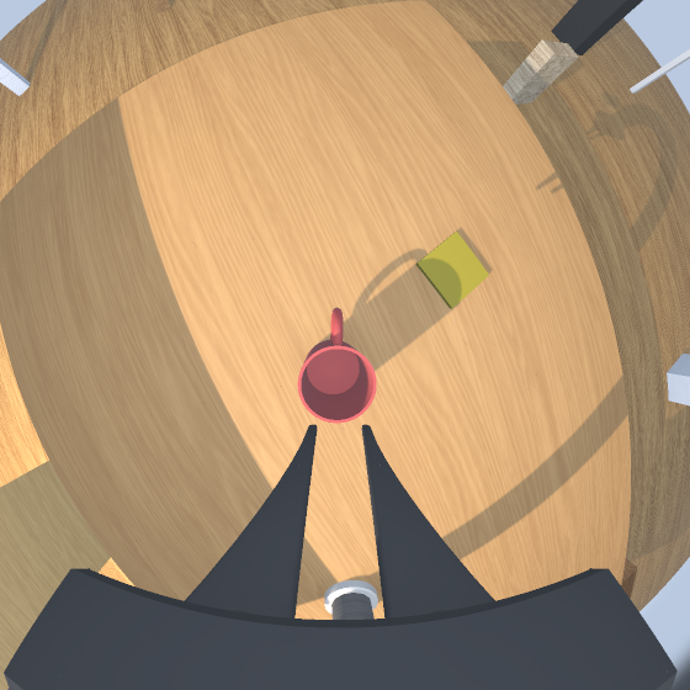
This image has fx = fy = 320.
Need depth of the tile at (452, 270) from the camera. Answer in centimetres. A rough figure will do.
40 centimeters.
Quick one: the spot at pixel (47, 503) or the spot at pixel (212, 375), which is farther out from the camera?
The spot at pixel (47, 503).
Estimate how far from the lens the mug at (336, 378) is. Answer in centimetres. A rough figure will do.
40 centimeters.
From the camera, how far is the spot at pixel (100, 327)? Answer in centimetres. A rough figure will do.
38 centimeters.
